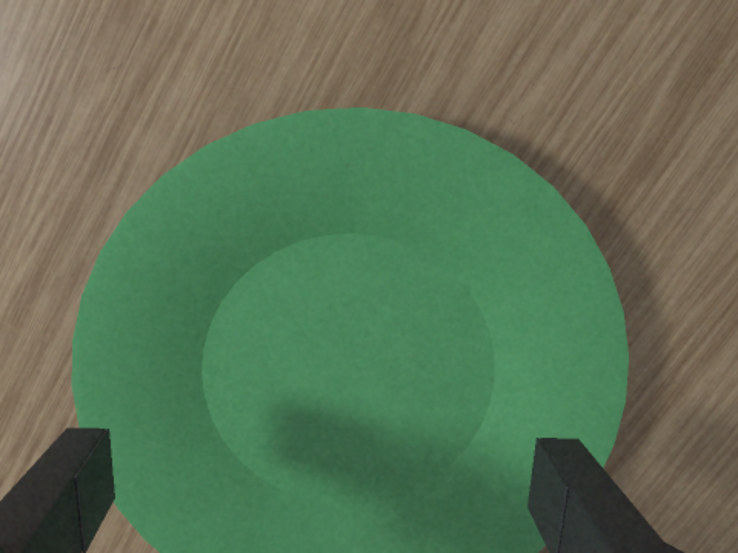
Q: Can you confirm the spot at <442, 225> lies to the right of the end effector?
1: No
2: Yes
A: 2
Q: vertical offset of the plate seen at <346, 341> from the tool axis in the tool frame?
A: 1.5 cm up
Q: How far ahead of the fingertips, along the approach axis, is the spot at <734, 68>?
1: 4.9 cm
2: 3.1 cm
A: 1
